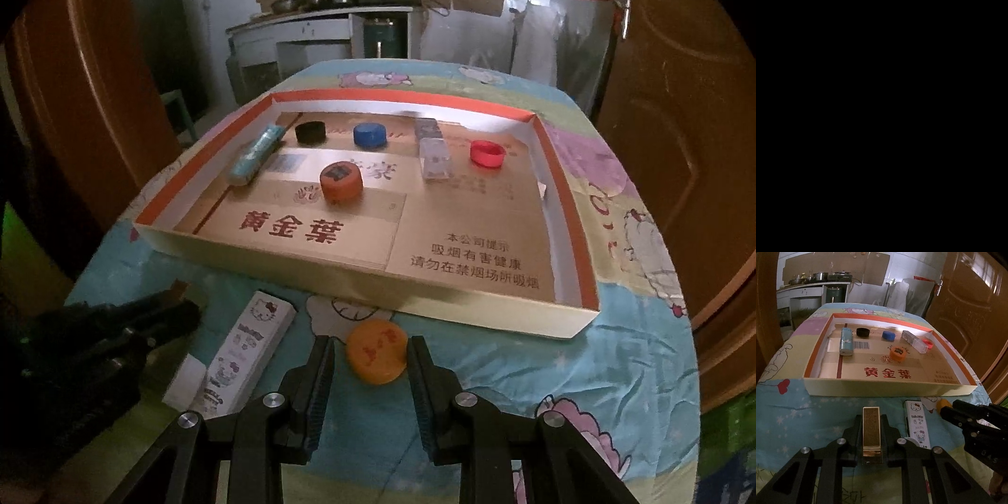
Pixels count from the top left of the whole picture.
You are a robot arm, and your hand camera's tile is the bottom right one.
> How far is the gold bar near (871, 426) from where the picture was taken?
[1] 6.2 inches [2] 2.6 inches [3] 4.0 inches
[3]
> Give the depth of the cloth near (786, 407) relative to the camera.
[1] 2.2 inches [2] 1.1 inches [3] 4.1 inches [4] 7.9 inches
[3]
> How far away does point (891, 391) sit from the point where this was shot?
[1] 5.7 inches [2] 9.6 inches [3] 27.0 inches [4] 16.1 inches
[1]
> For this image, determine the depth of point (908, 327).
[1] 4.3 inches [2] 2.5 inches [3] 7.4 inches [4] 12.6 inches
[4]
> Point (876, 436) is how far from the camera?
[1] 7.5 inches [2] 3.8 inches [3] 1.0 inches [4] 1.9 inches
[2]
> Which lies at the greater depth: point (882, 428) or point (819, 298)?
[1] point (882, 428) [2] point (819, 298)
[2]
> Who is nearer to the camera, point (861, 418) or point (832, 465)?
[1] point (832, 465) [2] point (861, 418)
[1]
